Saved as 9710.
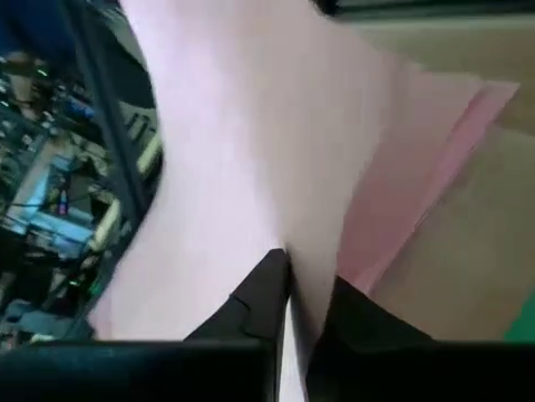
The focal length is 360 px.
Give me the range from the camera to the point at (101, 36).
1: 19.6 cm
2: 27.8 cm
2
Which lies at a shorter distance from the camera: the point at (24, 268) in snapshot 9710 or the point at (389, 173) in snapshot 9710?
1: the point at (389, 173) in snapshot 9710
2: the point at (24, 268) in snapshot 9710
1
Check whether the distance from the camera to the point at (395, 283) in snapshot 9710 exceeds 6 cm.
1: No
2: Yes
2
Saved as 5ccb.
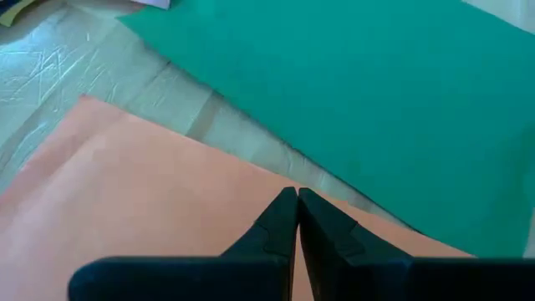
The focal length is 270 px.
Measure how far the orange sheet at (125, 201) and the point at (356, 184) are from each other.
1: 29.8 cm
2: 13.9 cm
2
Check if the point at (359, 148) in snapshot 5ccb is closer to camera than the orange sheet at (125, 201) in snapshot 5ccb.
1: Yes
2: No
2
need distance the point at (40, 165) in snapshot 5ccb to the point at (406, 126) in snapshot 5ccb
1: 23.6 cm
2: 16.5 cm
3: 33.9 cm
1
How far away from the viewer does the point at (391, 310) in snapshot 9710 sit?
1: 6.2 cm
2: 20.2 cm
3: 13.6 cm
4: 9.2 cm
3
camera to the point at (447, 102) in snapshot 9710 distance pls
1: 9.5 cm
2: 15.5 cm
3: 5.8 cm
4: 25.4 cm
2
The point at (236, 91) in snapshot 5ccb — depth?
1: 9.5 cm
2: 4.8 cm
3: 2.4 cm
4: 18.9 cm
4
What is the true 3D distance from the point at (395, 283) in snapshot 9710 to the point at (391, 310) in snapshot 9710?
1.0 cm
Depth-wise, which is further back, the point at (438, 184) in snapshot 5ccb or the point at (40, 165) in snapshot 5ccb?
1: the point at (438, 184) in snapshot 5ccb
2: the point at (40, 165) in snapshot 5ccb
1
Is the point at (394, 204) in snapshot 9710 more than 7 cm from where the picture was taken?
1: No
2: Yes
2
